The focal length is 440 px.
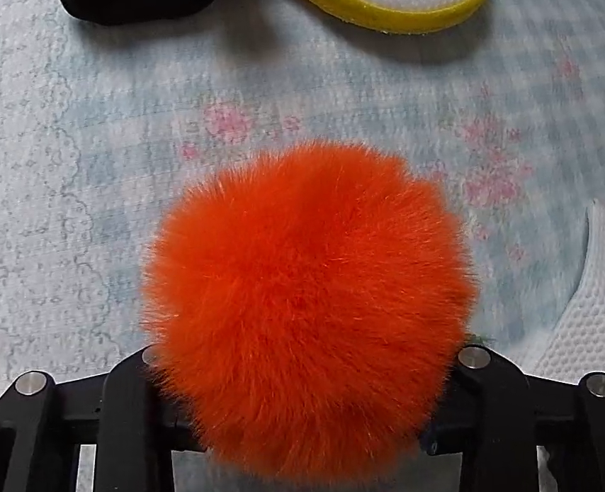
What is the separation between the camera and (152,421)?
7.1cm

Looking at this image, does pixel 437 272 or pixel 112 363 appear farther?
pixel 112 363

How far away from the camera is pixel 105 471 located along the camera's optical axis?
57 mm

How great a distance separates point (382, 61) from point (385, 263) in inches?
4.06

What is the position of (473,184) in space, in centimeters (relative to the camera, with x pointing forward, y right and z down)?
(15.4, 6.4, -2.1)

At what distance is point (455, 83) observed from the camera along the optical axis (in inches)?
6.18

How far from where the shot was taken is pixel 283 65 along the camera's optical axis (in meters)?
0.138

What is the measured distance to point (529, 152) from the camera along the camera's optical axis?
0.536 feet

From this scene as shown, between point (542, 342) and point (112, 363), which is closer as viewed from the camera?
point (112, 363)

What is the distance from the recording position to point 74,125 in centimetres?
11.9

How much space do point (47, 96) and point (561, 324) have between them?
0.208m

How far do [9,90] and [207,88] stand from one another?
0.069m

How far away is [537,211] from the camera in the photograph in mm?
161

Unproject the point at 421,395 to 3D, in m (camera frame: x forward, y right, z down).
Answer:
(0.073, 0.021, 0.027)

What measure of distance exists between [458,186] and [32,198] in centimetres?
14.4

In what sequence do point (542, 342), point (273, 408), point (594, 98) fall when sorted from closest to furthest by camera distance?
point (273, 408), point (542, 342), point (594, 98)

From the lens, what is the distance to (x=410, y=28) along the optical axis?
13.8 cm

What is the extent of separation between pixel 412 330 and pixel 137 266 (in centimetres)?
8.3

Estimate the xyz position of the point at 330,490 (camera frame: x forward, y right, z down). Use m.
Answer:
(0.131, 0.008, 0.083)

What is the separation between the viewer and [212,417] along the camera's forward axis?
2.80 inches

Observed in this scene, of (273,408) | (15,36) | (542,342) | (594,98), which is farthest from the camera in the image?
(594,98)

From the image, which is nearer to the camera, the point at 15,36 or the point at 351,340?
the point at 351,340
